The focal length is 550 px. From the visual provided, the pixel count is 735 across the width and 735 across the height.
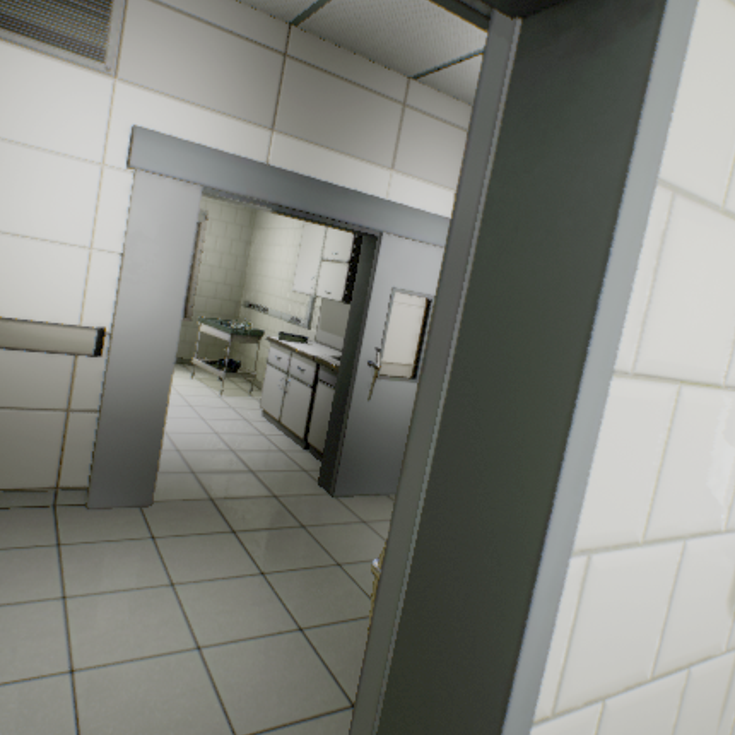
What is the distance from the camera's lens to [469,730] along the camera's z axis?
79 centimetres

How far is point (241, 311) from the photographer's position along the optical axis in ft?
28.9

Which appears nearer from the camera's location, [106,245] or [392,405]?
[106,245]

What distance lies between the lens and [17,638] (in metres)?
2.26

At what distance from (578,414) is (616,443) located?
0.39 ft

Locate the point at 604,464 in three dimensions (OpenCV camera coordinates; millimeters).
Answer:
(318, 128, 764)

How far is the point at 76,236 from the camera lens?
3108mm

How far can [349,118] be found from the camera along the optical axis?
387 centimetres

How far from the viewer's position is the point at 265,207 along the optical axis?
12.0ft

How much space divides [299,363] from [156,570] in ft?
9.71

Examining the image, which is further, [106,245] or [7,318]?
[106,245]

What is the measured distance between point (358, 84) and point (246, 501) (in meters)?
3.13

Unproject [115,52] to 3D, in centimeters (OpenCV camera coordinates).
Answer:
(-146, -182, 299)

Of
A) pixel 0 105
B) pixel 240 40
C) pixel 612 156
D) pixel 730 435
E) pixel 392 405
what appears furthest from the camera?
pixel 392 405

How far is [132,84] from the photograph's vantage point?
3.08m

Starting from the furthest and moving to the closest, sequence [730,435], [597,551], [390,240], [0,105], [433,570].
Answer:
[390,240], [0,105], [730,435], [433,570], [597,551]

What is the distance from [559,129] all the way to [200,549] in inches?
123

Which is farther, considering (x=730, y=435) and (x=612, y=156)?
(x=730, y=435)

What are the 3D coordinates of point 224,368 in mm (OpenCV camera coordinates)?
(-1856, -10, 6997)

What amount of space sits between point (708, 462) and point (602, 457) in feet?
0.94

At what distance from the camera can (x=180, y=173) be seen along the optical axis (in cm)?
321

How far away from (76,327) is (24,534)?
3.89 ft

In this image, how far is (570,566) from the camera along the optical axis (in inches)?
30.4
